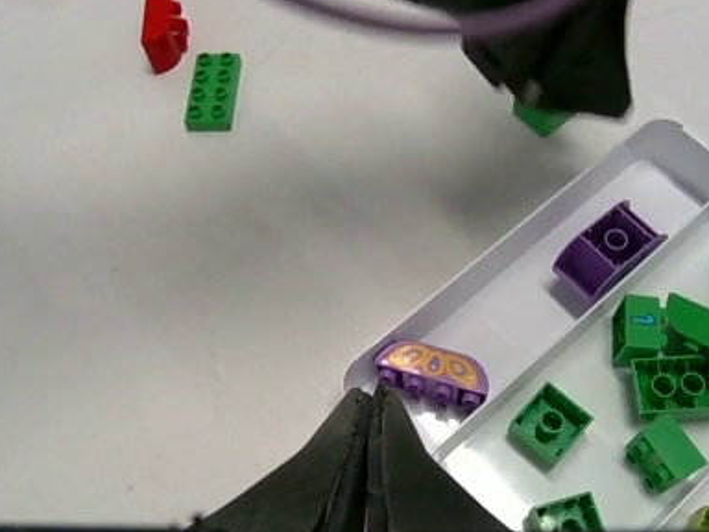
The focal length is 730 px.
depth reading for the spot at column 327, row 39: 56.0 cm
the spot at column 552, row 377 or the spot at column 421, row 198 nearer camera: the spot at column 552, row 377
the spot at column 486, row 2 camera depth: 32.4 cm
sensor-to-spot at column 296, row 292 distance: 45.7 cm
the spot at column 281, row 305 camera range: 45.4 cm
depth to the spot at column 678, row 494: 37.1 cm
